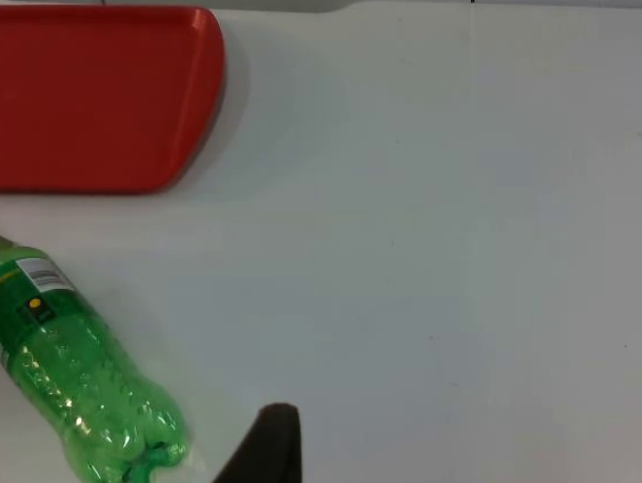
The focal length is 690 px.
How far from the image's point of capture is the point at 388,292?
0.482m

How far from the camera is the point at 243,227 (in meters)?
0.525

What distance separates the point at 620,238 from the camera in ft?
1.670

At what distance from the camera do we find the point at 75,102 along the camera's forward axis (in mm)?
625

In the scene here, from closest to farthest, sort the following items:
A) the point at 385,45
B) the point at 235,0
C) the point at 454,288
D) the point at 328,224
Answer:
the point at 454,288 → the point at 328,224 → the point at 385,45 → the point at 235,0

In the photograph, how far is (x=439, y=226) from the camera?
0.521 metres

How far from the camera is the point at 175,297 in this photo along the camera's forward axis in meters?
0.484

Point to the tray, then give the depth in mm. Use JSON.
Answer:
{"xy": [92, 99], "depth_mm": 626}

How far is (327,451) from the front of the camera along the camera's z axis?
1.332 ft

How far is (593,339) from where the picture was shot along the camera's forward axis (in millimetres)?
452

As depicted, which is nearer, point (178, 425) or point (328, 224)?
point (178, 425)

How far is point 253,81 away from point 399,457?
380mm

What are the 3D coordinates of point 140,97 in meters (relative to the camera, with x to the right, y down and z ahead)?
(-0.160, -0.128, 0.628)

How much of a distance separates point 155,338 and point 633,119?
0.433 m

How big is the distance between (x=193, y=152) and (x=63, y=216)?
4.51 inches

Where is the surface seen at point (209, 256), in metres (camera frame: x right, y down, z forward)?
(-0.081, 0.011, 0.508)

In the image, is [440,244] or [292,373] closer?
[292,373]

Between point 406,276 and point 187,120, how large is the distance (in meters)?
0.243
